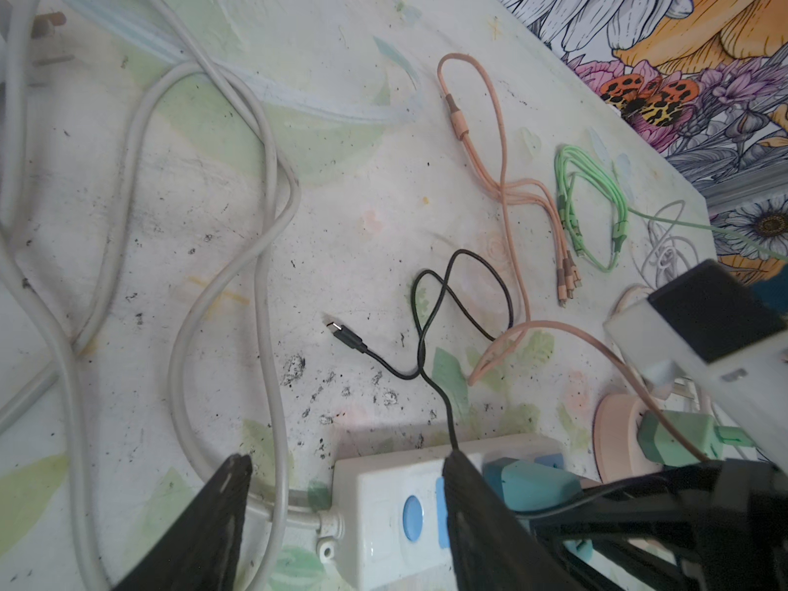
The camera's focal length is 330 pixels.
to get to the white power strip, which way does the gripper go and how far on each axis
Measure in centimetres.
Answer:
2.3 centimetres right, then 10.0 centimetres down, then 3.5 centimetres forward
